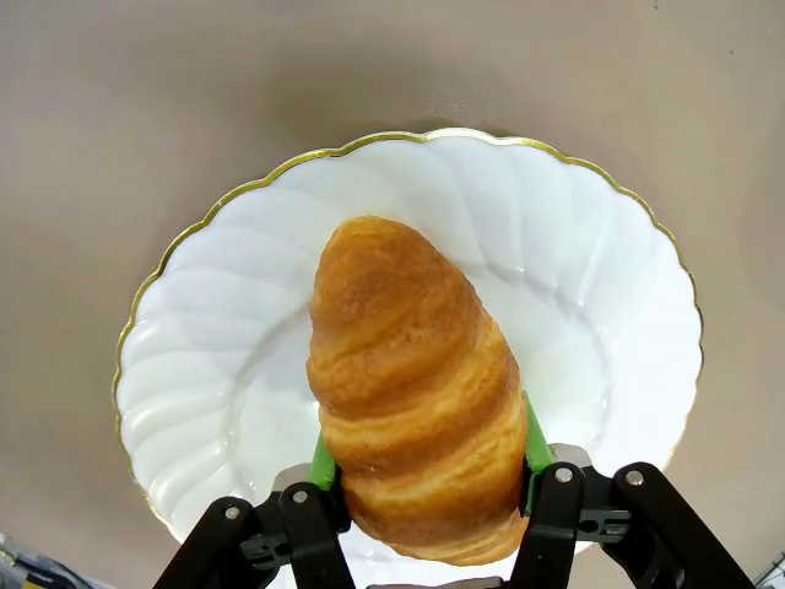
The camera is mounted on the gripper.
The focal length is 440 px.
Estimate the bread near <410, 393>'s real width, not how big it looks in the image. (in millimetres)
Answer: roughly 57 millimetres
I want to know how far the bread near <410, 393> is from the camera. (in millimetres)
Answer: roughly 105 millimetres
